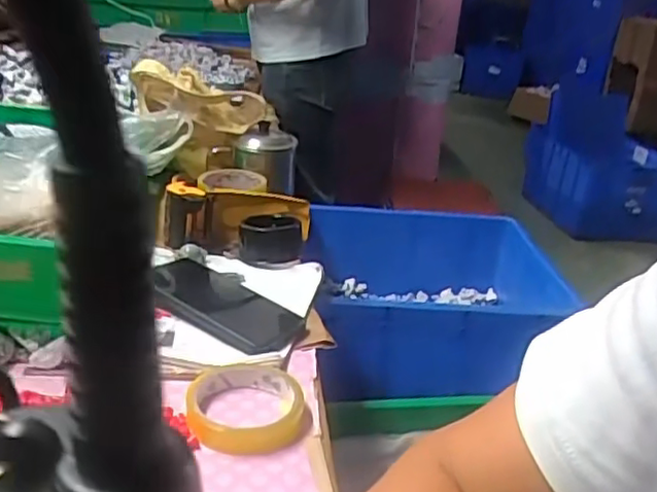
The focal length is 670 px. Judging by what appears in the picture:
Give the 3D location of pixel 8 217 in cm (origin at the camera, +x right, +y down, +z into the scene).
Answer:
(-33.1, -2.9, 69.6)

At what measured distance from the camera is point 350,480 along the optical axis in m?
0.915

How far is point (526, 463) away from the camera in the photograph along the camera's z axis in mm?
328

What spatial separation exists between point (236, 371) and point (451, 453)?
0.833 feet

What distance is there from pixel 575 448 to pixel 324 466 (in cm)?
24.1

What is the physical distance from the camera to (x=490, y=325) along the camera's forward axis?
1.154 meters

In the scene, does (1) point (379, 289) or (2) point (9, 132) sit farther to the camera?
(1) point (379, 289)

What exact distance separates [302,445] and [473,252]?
1157 millimetres

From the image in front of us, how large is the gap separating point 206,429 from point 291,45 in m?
1.495

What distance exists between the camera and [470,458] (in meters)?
0.340

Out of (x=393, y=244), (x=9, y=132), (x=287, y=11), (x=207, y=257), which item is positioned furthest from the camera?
(x=287, y=11)

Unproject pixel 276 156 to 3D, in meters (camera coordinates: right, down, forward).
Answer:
(-0.075, -0.129, 0.975)

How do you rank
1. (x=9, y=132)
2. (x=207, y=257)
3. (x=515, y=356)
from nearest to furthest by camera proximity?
(x=207, y=257), (x=9, y=132), (x=515, y=356)

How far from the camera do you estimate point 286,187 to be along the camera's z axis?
1066 millimetres

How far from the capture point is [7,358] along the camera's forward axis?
1.900 feet

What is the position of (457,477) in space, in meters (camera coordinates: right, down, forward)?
(0.065, 0.115, 0.336)

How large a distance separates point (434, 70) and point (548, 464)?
7.758 feet

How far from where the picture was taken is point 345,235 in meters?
1.489

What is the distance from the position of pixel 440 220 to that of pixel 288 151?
0.646 meters

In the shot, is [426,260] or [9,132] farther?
[426,260]

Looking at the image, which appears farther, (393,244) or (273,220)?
(393,244)

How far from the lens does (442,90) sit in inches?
106.84

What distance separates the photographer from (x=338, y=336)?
3.545 feet
